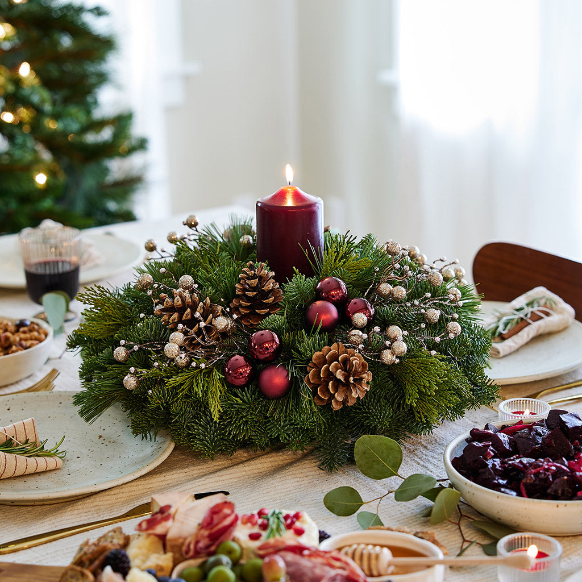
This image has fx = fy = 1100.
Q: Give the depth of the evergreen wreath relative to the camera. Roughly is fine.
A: ~1148 millimetres
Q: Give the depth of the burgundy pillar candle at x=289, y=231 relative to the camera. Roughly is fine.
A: ~1198 millimetres
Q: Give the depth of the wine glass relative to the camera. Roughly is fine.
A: ~1548 millimetres
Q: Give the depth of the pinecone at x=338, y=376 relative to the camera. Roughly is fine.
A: ~1088 millimetres
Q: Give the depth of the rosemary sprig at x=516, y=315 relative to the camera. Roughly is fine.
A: ~1437 millimetres
